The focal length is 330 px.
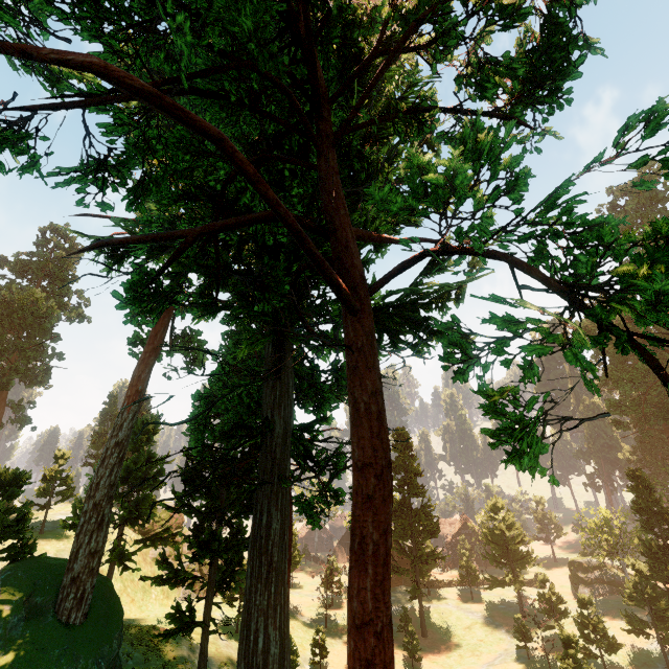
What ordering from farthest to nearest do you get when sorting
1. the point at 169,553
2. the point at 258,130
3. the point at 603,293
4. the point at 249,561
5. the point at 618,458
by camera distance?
the point at 618,458 → the point at 169,553 → the point at 249,561 → the point at 258,130 → the point at 603,293

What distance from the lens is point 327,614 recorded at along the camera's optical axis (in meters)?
45.4

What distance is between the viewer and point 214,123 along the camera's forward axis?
5520 mm

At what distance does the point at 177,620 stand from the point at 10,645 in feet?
23.6

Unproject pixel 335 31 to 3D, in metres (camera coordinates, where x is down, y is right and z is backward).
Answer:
(-8.17, 0.01, -9.03)

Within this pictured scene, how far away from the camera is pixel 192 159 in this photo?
562 cm

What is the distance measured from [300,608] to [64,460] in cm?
3668

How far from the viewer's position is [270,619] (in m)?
10.7

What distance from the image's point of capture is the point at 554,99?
533 centimetres

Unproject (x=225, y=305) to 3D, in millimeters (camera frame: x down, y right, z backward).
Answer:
(-998, -3794, -11617)

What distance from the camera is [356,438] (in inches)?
149

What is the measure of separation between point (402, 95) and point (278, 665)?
16.9 metres

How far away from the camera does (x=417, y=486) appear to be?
4475cm

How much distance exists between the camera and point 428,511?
147 ft

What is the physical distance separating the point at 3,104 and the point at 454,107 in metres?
6.63

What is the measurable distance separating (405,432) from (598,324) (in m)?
48.0

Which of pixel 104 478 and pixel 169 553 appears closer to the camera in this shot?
pixel 104 478

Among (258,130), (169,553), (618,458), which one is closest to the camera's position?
(258,130)

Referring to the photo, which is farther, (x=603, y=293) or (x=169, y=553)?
(x=169, y=553)

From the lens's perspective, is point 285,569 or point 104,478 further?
point 104,478

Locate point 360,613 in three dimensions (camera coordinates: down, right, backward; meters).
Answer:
(2.71, 0.25, -3.25)

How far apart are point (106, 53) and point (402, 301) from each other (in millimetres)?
14081

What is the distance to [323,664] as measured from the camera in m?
33.0
